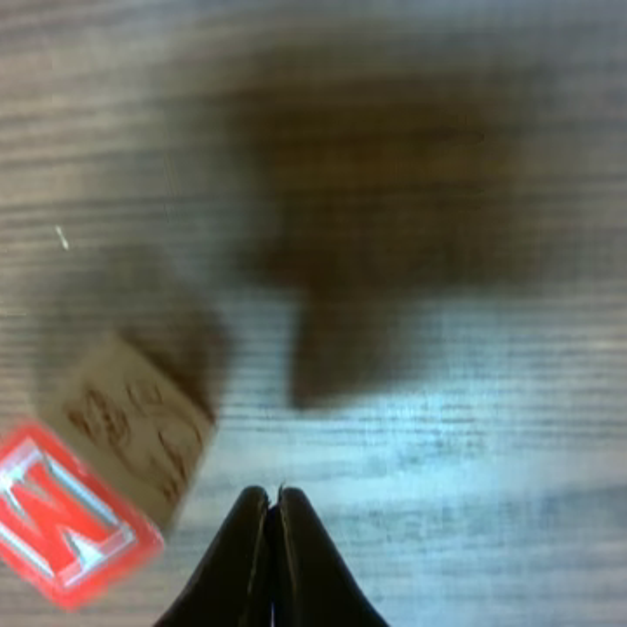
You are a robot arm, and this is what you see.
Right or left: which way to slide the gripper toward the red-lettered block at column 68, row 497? Left.
